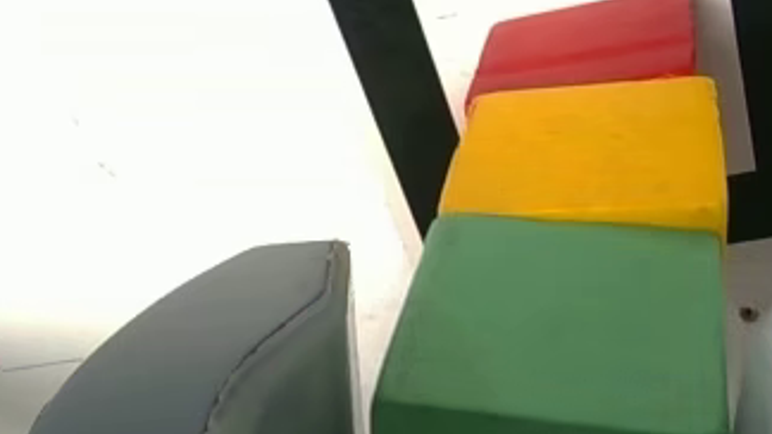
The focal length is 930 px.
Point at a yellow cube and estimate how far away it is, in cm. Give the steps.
Position in the image: (618, 151)
Opposite edges: (466, 135), (723, 159)
Span in pixels = √((723 − 466)² + (159 − 135)²) = 258 px
Physical span ≈ 4.0 cm
Depth = focal length × physical span / span in pixels = 930 × 4.0 / 258 = 14.4 cm
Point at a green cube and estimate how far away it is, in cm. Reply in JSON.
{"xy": [549, 406], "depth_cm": 10.3}
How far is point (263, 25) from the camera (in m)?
0.211
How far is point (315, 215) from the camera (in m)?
0.241
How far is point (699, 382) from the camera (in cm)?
10.3
